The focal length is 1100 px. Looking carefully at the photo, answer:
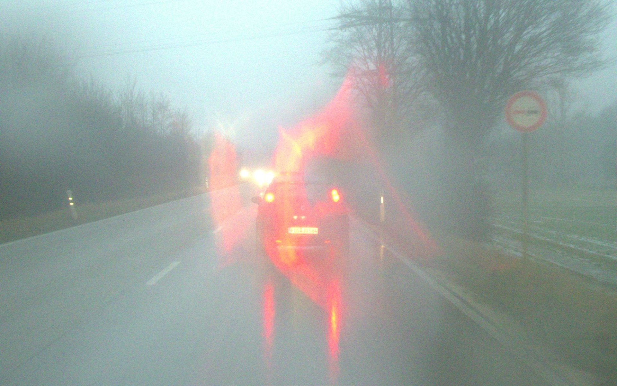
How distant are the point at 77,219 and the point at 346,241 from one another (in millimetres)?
16096

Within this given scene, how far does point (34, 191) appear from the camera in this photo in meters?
43.6

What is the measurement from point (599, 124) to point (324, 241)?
5132 mm

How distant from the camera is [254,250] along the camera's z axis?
18390 millimetres

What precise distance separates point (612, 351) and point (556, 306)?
3.23m

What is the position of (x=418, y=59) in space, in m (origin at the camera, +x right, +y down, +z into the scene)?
(1.59, -1.82, 15.58)

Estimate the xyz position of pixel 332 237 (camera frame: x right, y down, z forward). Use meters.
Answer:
(0.43, 0.80, 18.30)

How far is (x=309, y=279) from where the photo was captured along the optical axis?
60.1ft

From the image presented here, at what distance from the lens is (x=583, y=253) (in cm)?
1538

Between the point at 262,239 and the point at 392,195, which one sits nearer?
the point at 262,239

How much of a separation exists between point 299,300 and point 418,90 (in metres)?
4.62

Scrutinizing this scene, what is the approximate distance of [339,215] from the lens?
60.2 ft

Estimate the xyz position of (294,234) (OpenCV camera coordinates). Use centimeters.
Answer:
(-20, 74, 1830)

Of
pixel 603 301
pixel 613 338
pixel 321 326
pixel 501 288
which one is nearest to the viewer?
pixel 613 338

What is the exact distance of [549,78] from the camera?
50.4 ft

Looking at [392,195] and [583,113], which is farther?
[392,195]

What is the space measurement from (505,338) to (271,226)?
7807 mm

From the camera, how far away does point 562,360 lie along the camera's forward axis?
9.29m

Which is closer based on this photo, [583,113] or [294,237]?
[583,113]

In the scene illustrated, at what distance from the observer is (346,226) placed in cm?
1832

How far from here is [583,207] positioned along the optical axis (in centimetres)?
1518

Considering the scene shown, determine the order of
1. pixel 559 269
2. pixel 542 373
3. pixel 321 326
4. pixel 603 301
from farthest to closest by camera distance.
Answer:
pixel 321 326
pixel 559 269
pixel 603 301
pixel 542 373

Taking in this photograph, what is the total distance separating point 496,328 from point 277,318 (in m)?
7.37
